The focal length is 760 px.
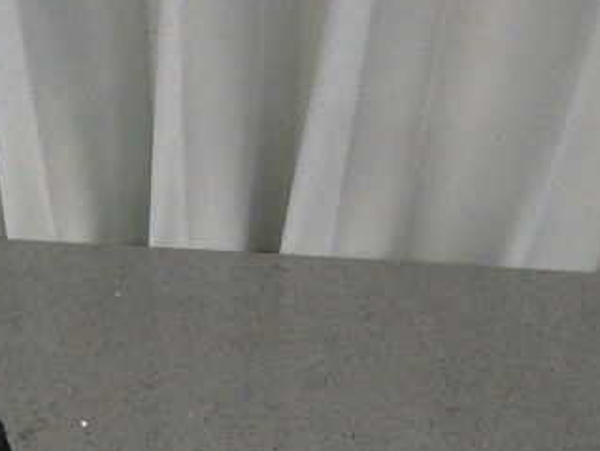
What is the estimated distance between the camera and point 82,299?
0.603m

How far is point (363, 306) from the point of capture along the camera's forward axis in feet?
2.039

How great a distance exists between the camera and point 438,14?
1.922 ft

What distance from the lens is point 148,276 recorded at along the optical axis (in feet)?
2.115

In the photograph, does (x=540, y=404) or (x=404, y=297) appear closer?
(x=540, y=404)

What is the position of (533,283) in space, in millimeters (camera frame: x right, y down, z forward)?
(203, 52, 670)

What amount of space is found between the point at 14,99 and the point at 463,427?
16.73 inches

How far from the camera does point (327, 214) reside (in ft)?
2.168

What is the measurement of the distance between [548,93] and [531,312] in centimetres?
17.5

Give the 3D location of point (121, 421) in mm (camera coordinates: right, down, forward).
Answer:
(-116, 128, 476)

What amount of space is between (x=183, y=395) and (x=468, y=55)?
34.1 centimetres

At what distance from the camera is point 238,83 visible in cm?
60.6

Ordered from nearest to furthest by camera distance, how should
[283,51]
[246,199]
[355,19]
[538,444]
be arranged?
[538,444] → [355,19] → [283,51] → [246,199]

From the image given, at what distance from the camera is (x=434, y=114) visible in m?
0.635

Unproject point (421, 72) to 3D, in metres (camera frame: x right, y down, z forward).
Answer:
(0.094, -0.118, 0.607)

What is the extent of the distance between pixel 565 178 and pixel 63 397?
1.427 ft

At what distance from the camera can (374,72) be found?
0.601 metres

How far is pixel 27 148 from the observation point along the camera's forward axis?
2.047 ft

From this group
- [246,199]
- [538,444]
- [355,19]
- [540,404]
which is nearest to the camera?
[538,444]

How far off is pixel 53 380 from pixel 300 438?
178mm

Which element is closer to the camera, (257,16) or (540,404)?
(540,404)

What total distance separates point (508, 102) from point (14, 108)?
399 mm
